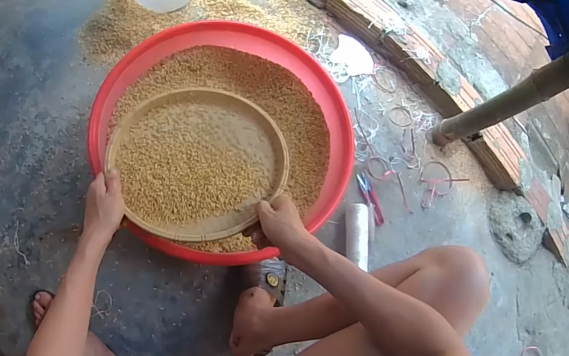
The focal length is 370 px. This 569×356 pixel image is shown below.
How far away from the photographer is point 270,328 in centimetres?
55.3

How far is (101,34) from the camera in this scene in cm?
73.0

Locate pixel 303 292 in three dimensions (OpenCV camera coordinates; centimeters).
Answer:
(4.1, 22.6, 70.4)

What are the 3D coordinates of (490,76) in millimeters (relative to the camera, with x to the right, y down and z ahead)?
(668, -339, 997)

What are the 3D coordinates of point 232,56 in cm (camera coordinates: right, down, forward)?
(-9.8, -25.4, 72.3)

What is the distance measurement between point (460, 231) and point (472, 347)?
0.969 feet

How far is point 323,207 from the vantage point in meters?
0.624

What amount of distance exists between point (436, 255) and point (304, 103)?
0.411m

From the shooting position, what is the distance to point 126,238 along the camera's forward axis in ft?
2.134

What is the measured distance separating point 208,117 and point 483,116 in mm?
553

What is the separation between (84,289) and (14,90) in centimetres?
60.3

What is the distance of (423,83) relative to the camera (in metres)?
0.888

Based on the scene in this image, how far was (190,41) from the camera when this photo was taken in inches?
27.19

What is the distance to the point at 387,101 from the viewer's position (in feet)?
2.864

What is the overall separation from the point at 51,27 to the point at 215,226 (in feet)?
2.368

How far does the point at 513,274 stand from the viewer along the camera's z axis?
2.762ft

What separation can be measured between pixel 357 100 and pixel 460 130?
25.6cm

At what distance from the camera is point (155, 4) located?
777mm
